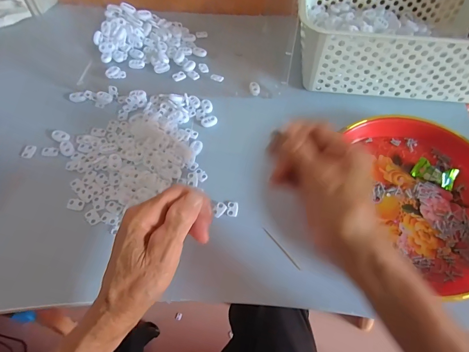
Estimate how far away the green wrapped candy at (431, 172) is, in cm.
36.8
